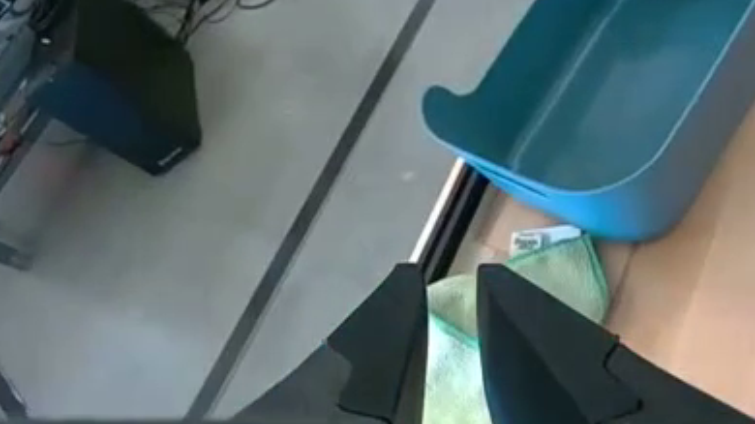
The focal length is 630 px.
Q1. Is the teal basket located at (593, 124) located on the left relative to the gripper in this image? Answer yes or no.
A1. No.

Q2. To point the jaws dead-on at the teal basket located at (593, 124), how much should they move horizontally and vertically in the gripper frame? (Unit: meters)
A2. Right by 0.151 m, down by 0.077 m.

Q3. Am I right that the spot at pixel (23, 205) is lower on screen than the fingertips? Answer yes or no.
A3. No.

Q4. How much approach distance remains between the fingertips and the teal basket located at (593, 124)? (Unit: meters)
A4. 0.400 m.

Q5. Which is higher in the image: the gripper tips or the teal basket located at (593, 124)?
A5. The teal basket located at (593, 124).

